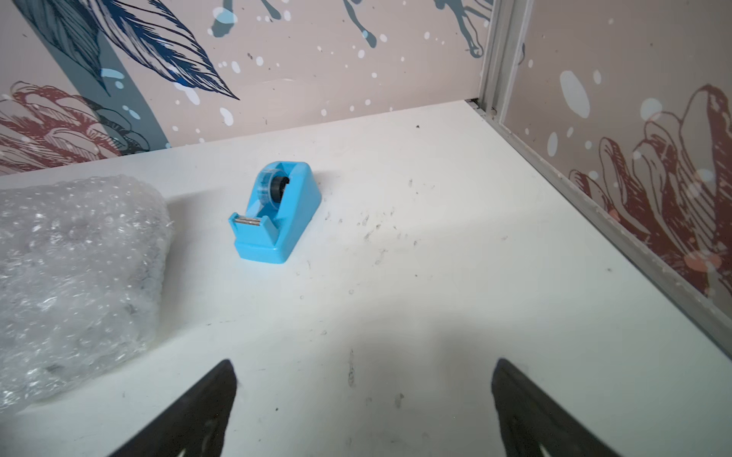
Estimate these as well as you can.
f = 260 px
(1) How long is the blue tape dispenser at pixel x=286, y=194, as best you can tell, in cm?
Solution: Roughly 10.4 centimeters.
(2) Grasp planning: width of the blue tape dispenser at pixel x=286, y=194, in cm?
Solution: My estimate is 6.1 centimeters.
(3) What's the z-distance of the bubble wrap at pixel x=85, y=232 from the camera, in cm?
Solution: About 21.1 centimeters.
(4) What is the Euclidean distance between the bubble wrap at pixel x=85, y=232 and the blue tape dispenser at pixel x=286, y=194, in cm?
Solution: About 16.3 centimeters, straight-line.
